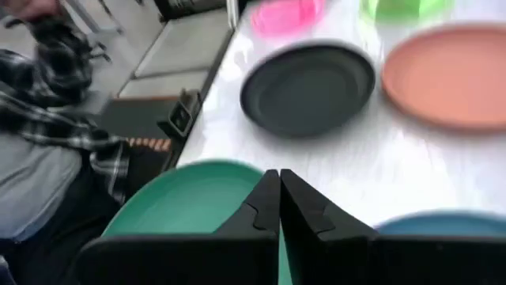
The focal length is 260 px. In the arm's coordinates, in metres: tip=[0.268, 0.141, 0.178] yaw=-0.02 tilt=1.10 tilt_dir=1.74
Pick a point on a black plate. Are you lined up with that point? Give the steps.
Black plate: pixel (307, 79)
Where the gripper would land if lowered straight down: (332, 281)
Offset right in the picture ≈ 0.018 m, ignoring height (the point only appears left of the landing spot because of the viewpoint)
Offset up in the picture ≈ 0.296 m
Picture right, in the arm's axes = (cos(yaw), sin(yaw)) = (cos(-0.02), sin(-0.02)) = (1.000, -0.020)
Picture up, in the arm's axes = (-sin(yaw), cos(yaw)) = (0.020, 1.000)
Move = offset right × picture right + offset up × picture up = 0.018 × (1.000, -0.020) + 0.296 × (0.020, 1.000) = (0.024, 0.296) m
Target = tip + move = (0.268, 0.141) + (0.024, 0.296) = (0.292, 0.437) m
Length of the move = √(0.024² + 0.296²) = 0.297 m
Lined up (within 0.02 m)? 0.297 ≥ 0.02, so no
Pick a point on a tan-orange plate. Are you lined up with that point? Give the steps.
Tan-orange plate: pixel (451, 75)
Where the gripper would land if lowered straight down: (332, 281)
Offset right in the picture ≈ 0.200 m
Offset up in the picture ≈ 0.232 m
Picture right, in the arm's axes = (cos(yaw), sin(yaw)) = (cos(-0.02), sin(-0.02)) = (1.000, -0.020)
Picture up, in the arm's axes = (-sin(yaw), cos(yaw)) = (0.020, 1.000)
Move = offset right × picture right + offset up × picture up = 0.200 × (1.000, -0.020) + 0.232 × (0.020, 1.000) = (0.205, 0.228) m
Target = tip + move = (0.268, 0.141) + (0.205, 0.228) = (0.473, 0.369) m
Length of the move = √(0.205² + 0.228²) = 0.307 m
Lined up (within 0.02 m)? 0.307 ≥ 0.02, so no
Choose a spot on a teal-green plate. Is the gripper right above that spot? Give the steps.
Teal-green plate: pixel (186, 201)
Where the gripper would land if lowered straight down: (332, 281)
Offset right in the picture ≈ -0.172 m
Offset up in the picture ≈ 0.108 m
Picture right, in the arm's axes = (cos(yaw), sin(yaw)) = (cos(-0.02), sin(-0.02)) = (1.000, -0.020)
Picture up, in the arm's axes = (-sin(yaw), cos(yaw)) = (0.020, 1.000)
Move = offset right × picture right + offset up × picture up = -0.172 × (1.000, -0.020) + 0.108 × (0.020, 1.000) = (-0.170, 0.111) m
Target = tip + move = (0.268, 0.141) + (-0.170, 0.111) = (0.098, 0.252) m
Length of the move = √((-0.170)² + 0.111²) = 0.203 m
Lined up (within 0.02 m)? 0.203 ≥ 0.02, so no
